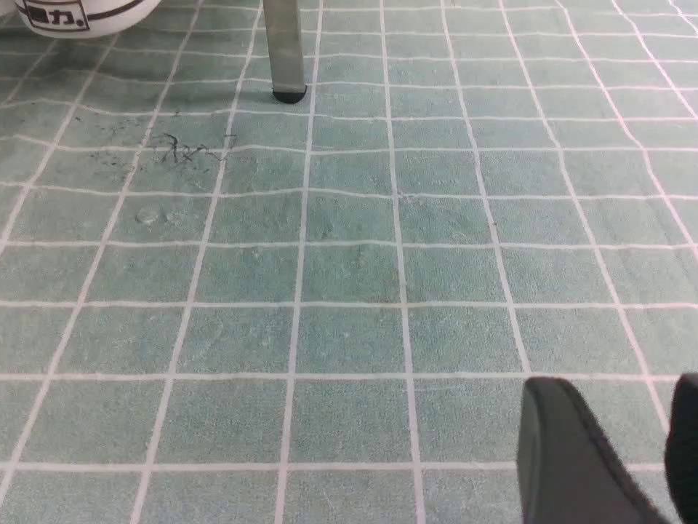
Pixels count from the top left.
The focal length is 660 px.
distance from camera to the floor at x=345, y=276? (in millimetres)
approx. 310mm
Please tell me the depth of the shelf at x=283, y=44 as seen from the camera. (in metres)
approx. 0.396m
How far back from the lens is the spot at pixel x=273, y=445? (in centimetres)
approx. 24.5cm
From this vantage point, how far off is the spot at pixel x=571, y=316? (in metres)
approx. 0.294m
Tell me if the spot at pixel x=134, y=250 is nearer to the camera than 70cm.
yes
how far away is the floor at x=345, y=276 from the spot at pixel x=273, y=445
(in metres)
approx. 0.093m
